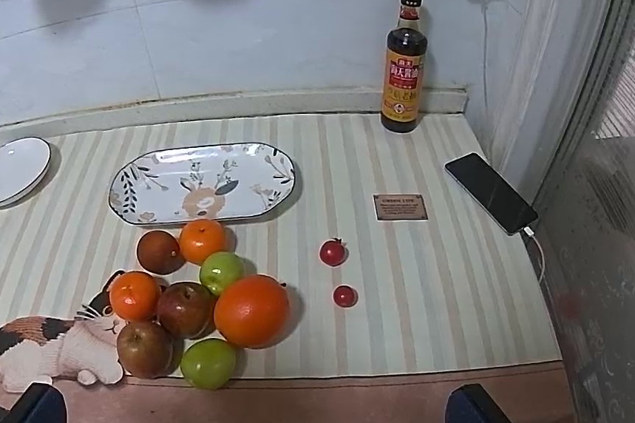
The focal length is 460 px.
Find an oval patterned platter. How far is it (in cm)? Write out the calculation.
Pixel: (202, 183)
Edge pixels: (108, 192), (296, 177)
Apparent span = sqrt((296 - 108)**2 + (192 - 177)**2) = 189 px
Actual span ~ 28.2 cm
Distance from the camera = focal length * actual span / apparent span = 460 * 28.2 / 189 = 68.6 cm
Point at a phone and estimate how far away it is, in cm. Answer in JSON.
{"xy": [489, 191], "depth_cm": 62.4}
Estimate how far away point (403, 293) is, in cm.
54.5
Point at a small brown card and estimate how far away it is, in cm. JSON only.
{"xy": [401, 207], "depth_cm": 62.9}
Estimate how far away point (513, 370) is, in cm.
46.6
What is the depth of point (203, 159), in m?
0.705
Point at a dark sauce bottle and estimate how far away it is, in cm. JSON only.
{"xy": [404, 65], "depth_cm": 62.4}
